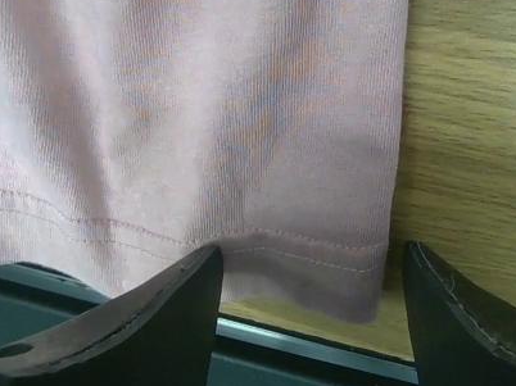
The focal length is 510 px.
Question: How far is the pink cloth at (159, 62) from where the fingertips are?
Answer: 6.9 centimetres

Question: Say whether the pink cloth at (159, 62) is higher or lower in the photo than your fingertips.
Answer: higher

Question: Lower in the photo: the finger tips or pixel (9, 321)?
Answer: pixel (9, 321)

